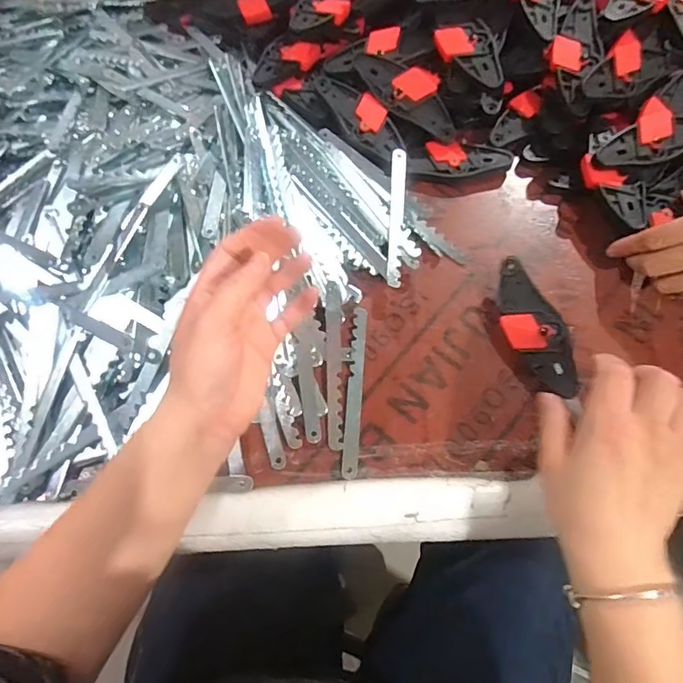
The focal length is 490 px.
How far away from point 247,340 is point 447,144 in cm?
31.0

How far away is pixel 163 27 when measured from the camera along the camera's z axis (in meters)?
0.57

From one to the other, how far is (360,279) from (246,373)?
0.568 feet

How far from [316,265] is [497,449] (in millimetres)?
224

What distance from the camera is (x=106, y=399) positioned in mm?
410

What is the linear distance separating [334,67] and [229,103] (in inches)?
4.60

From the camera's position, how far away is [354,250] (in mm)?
451

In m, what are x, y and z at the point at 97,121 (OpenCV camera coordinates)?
(-0.237, -0.214, 0.473)

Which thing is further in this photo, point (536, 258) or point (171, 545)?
point (536, 258)

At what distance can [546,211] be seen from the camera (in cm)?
47.9

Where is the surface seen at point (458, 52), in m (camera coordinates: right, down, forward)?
(0.115, -0.283, 0.477)

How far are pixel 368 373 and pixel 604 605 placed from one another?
22.7cm

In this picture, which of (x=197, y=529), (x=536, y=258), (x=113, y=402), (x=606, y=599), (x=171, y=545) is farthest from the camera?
(x=536, y=258)

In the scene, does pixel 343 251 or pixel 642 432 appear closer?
pixel 642 432

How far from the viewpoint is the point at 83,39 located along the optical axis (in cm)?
51.6

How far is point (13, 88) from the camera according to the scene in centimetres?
49.3

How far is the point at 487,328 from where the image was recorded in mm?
437

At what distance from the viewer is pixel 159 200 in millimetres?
433

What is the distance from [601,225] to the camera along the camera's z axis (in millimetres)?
470

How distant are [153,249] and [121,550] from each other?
25.0 cm

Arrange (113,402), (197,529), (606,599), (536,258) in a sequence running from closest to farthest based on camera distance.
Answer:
(606,599), (197,529), (113,402), (536,258)

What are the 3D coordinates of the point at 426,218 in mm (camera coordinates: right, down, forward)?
(82, -120, 472)
